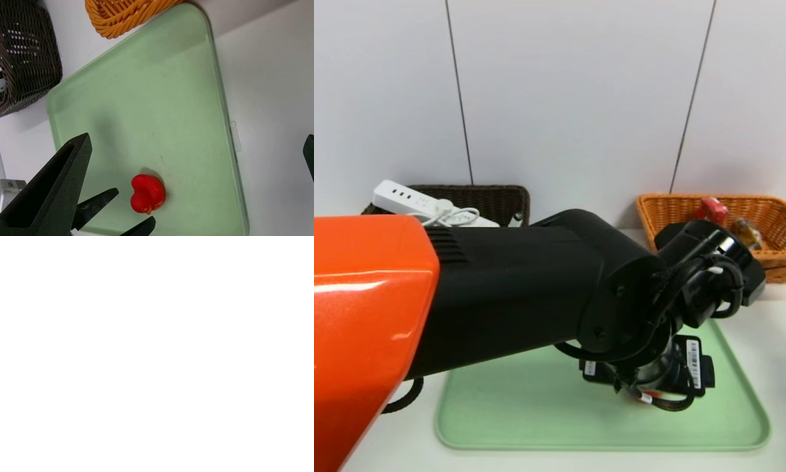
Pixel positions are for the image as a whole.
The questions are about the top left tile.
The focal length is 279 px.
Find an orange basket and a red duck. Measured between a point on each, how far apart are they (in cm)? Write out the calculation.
Orange basket: at (123, 15), depth ~ 22.9 cm
Red duck: at (148, 194), depth ~ 34.1 cm
Gap in the image plane ~ 16.4 cm
Depth gap = 34.1 - 22.9 = 11.2 cm
Straight-line distance = sqrt(gap in the image plane**2 + depth gap**2) = sqrt(16.4**2 + 11.2**2) = 19.9 cm
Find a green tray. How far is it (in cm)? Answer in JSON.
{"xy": [153, 98], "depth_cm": 34.0}
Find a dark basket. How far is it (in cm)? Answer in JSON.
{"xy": [25, 55], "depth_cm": 42.6}
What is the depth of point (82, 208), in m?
0.354
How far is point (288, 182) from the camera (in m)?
0.246
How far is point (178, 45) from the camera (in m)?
0.301
